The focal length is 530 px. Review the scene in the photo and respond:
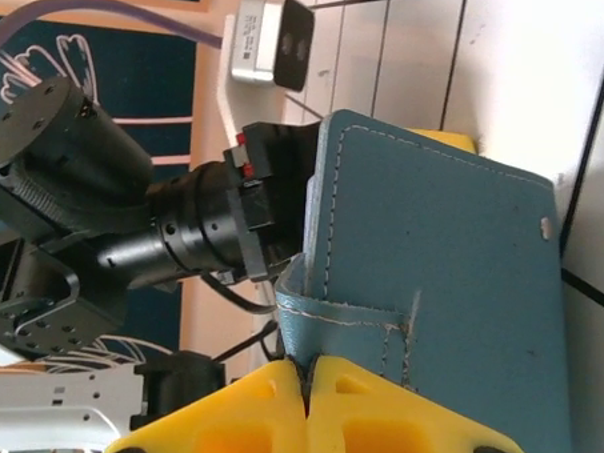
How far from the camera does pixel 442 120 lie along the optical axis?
264 mm

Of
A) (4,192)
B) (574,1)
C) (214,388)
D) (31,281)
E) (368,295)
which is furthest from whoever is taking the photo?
(214,388)

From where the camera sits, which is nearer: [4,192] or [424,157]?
[424,157]

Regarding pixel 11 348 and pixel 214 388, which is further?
pixel 214 388

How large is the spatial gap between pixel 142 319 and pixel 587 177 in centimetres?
71.8

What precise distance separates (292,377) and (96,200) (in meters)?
0.19

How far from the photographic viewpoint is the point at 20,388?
1.392ft

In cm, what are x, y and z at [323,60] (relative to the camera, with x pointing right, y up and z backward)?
(2.0, 15.4, -48.2)

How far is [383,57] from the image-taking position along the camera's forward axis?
34.1 cm

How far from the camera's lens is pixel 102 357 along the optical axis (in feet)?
2.61

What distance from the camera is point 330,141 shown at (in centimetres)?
11.7

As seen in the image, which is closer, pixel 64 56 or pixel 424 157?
pixel 424 157

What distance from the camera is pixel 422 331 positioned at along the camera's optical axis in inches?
4.98

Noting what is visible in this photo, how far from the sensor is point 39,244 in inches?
10.55

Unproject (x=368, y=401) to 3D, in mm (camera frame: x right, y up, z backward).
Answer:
(9, -25, -76)

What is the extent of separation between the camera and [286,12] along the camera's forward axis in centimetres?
23.5

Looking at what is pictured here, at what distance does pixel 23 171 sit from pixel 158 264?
0.273 ft

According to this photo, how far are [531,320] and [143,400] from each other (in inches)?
14.81

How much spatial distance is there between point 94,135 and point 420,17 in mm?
186

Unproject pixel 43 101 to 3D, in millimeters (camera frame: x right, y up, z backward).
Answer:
(-120, 58, -239)

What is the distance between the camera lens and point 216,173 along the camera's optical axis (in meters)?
0.26

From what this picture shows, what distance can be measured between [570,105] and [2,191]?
237 millimetres

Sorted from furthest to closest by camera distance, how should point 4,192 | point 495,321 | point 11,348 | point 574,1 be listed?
1. point 11,348
2. point 4,192
3. point 574,1
4. point 495,321
